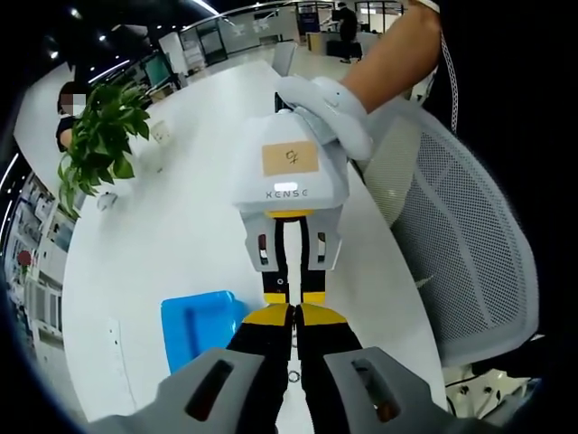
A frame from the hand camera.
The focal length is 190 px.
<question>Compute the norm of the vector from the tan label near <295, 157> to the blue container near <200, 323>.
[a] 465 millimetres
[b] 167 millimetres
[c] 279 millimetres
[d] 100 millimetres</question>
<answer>[c] 279 millimetres</answer>
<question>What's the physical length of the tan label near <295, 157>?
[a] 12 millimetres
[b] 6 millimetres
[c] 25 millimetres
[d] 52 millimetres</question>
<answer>[c] 25 millimetres</answer>
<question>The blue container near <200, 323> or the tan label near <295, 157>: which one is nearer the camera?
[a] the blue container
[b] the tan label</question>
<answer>[b] the tan label</answer>
